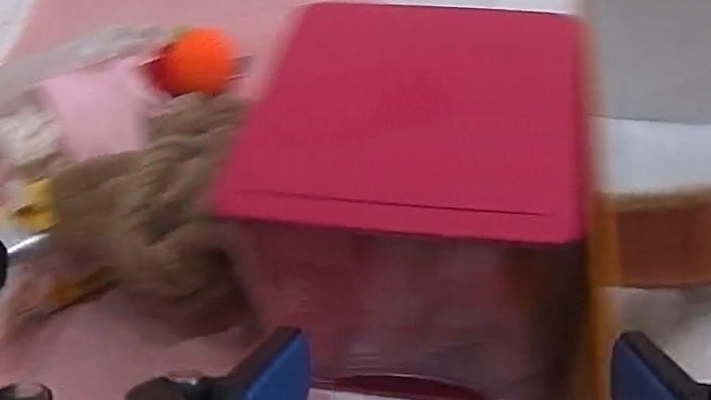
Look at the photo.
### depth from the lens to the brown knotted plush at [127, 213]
roughly 11.5 inches

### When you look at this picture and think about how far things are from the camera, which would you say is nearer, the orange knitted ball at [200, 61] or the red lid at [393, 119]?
the red lid

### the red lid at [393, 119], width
roughly 4.6 inches

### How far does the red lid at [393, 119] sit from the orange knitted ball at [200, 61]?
roughly 8.5 inches

